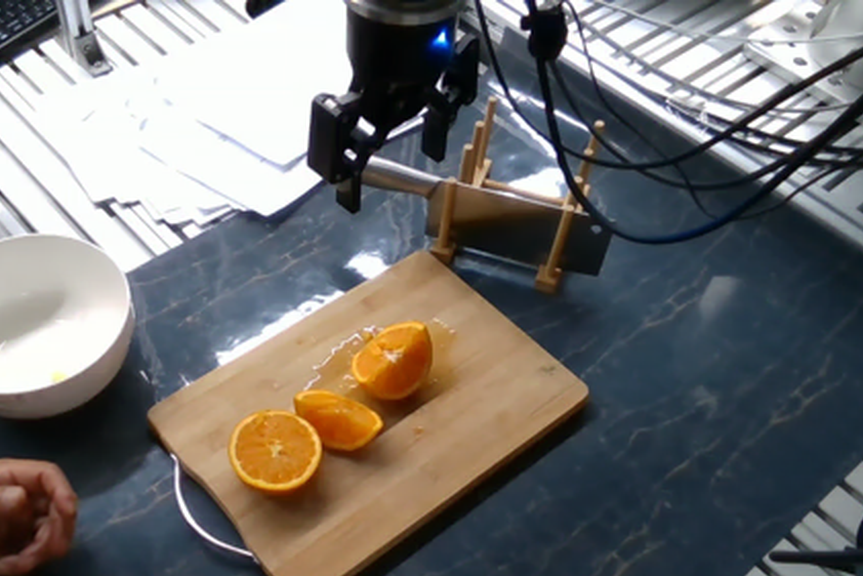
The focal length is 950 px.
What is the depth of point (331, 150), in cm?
66.2
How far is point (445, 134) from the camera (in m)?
0.742
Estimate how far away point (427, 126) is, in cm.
75.2
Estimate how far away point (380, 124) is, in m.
0.672
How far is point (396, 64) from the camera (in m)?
0.628
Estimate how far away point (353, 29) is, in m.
0.631
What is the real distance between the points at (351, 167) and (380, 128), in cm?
3.5
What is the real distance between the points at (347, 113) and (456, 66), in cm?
11.5
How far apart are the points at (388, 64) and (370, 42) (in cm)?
1.9
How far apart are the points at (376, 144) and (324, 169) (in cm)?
4.1
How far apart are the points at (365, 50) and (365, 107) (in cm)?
4.1
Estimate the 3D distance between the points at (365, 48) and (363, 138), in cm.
6.9
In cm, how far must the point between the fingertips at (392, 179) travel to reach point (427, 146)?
4.4
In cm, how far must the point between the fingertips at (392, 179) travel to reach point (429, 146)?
4.4
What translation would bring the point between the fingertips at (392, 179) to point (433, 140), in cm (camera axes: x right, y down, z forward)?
3.3, -3.2, 0.5
